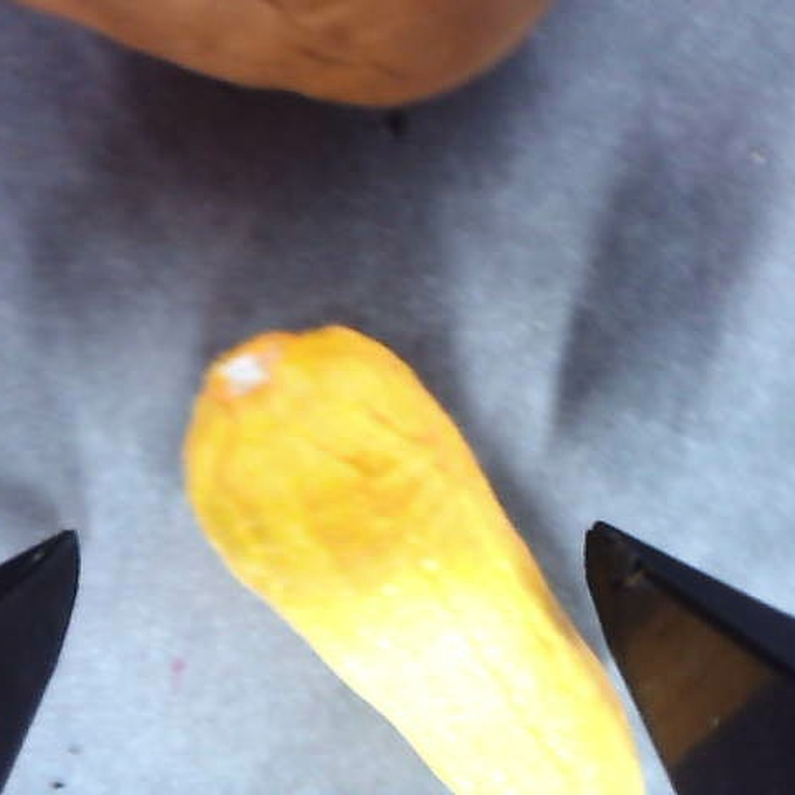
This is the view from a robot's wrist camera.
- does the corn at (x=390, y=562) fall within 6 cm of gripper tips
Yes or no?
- Yes.
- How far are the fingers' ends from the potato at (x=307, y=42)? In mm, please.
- 83 mm.
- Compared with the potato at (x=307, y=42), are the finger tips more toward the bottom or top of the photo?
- Bottom.
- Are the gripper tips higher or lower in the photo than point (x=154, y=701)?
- Higher.
